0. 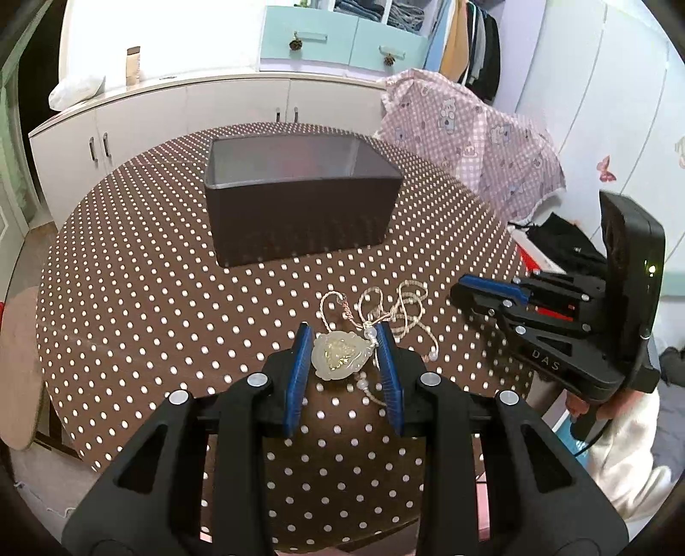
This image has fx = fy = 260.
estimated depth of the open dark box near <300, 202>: 16.7cm.
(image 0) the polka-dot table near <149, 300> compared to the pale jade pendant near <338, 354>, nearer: The pale jade pendant.
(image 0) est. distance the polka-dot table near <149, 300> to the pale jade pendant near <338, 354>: 13.5cm.
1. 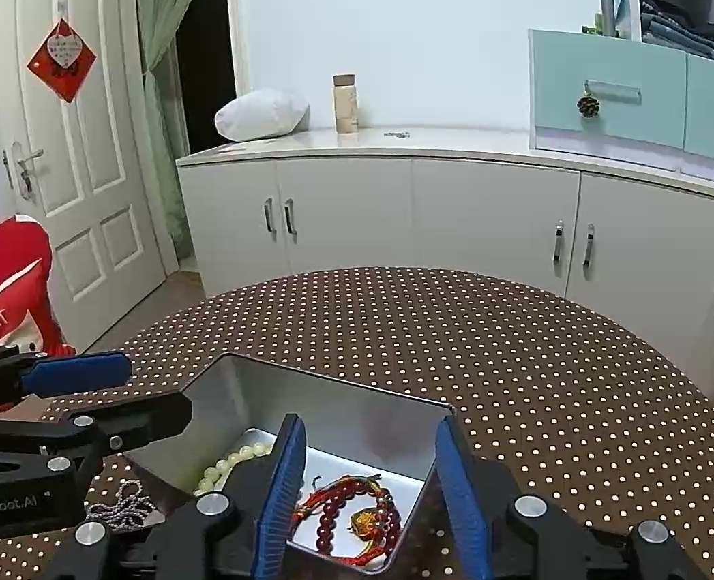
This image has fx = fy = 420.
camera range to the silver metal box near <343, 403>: 21.6cm.
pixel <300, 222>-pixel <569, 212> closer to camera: Pixel <569, 212>.
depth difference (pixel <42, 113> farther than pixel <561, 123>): 49.1cm.
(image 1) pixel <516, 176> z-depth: 83.0cm.
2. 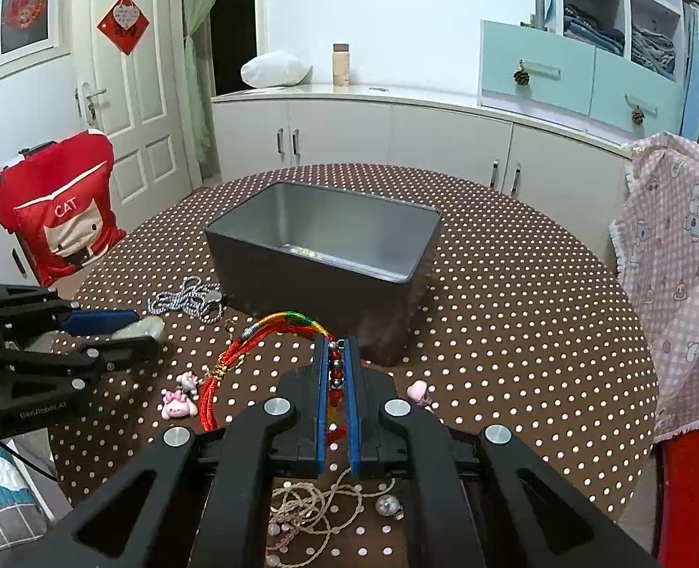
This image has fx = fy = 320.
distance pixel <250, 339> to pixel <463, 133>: 91.9cm.
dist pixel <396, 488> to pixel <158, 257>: 29.6cm.
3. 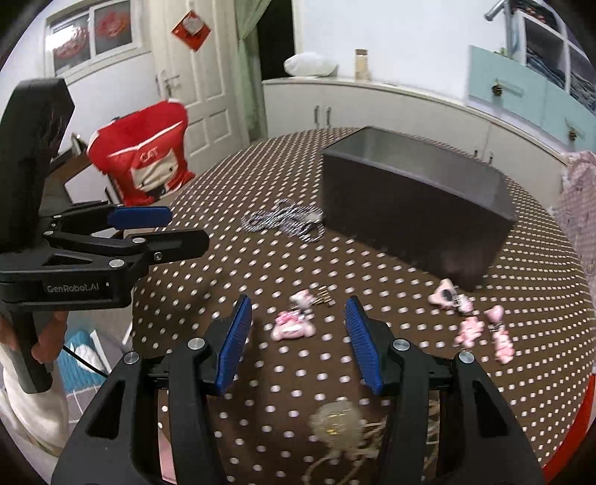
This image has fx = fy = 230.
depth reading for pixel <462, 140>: 66.2cm.
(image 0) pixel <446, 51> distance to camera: 84.3cm.
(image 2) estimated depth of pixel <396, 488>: 13.7cm.
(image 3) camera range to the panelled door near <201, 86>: 144.7cm.
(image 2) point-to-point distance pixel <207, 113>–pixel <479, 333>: 253.6cm.
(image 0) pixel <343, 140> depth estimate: 23.9cm.
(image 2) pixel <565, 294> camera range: 24.7cm.
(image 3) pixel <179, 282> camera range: 15.5cm.
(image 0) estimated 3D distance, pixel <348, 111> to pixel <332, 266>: 96.2cm.
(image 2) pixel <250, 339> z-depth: 12.5cm.
